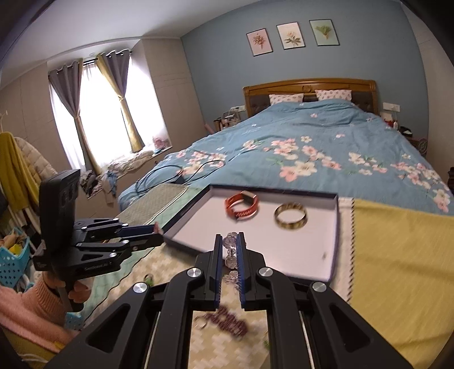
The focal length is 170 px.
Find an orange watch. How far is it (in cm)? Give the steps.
Pixel: (251, 199)
Opposite edges: (226, 211), (258, 198)
Span in the image = √((258 − 226)² + (211 − 198)²) = 35 px
Real span ≈ 6.9 cm
Distance from the camera = focal length × real span / span in the image = 170 × 6.9 / 35 = 33.5 cm
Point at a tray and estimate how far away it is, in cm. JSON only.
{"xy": [305, 253], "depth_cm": 23.4}
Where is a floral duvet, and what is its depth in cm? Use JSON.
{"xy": [327, 145], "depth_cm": 77.8}
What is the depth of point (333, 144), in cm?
79.0
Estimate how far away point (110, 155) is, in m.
2.091
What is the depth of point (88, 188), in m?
1.573
